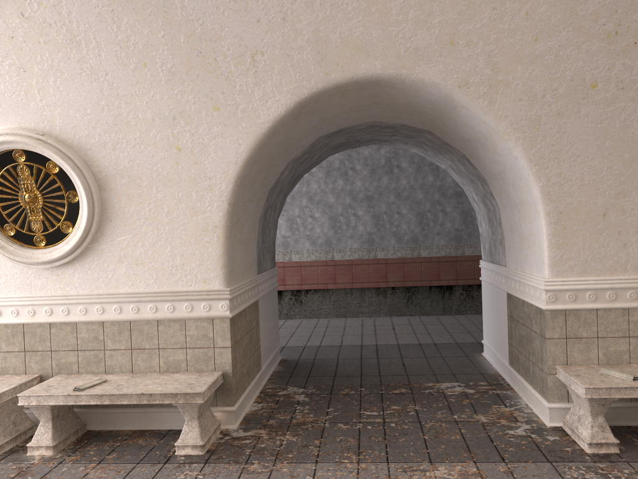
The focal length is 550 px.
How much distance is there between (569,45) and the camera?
396 cm

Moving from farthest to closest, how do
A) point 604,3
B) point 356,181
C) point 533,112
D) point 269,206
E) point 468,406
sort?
point 356,181, point 269,206, point 468,406, point 533,112, point 604,3

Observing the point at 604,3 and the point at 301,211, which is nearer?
the point at 604,3

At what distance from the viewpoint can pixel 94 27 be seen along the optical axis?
3.99 m

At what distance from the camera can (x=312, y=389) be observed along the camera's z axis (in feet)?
19.4

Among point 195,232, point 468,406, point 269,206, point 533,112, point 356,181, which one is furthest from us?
point 356,181

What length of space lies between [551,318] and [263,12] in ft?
10.9

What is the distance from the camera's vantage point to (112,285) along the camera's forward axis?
4.92m

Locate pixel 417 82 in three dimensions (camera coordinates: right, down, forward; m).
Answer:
(0.75, -1.20, 4.23)

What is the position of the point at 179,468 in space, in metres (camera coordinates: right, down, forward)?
(-1.03, 1.68, 4.07)

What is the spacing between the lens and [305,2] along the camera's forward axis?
150 inches

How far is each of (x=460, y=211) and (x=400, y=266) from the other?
1.84m

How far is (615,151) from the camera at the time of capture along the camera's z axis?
4.34 m

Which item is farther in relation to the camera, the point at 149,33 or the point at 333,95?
the point at 333,95

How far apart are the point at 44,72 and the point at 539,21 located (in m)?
3.68

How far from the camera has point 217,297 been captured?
482cm

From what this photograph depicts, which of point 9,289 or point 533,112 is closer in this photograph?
point 533,112

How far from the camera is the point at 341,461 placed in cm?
408

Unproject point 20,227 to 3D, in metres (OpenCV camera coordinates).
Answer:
(-2.78, -0.11, 5.15)

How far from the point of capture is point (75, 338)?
4.96 metres

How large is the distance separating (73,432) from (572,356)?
4.26m

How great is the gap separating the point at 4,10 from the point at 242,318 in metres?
3.14

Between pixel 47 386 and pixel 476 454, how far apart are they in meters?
3.48
